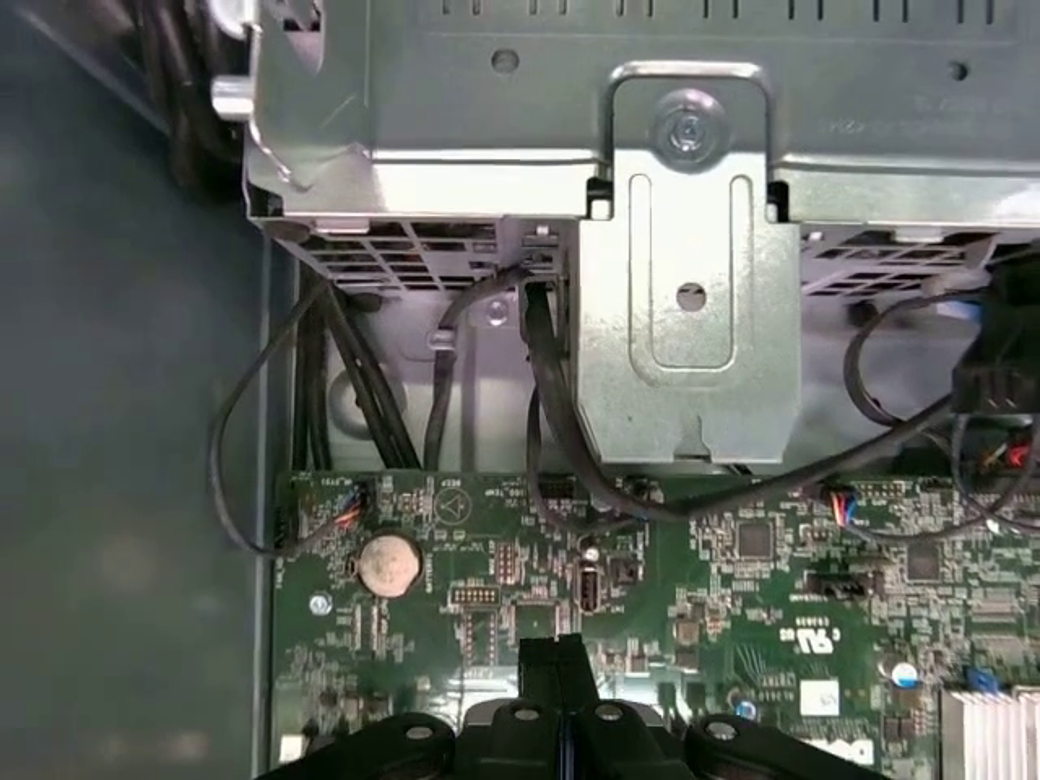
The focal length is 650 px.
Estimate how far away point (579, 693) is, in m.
0.12
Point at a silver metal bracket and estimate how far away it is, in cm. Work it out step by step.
Location: (688, 320)
Edge pixels: (686, 62), (686, 457)
Size in the image = 457 - 62 = 395 px
True size ≈ 8.6 cm
Depth = focal length × true size / size in the image = 650 × 8.6 / 395 = 14.2 cm
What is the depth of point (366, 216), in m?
0.14
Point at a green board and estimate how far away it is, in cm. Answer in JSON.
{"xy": [756, 610], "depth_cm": 21.7}
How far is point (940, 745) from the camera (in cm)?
21.6
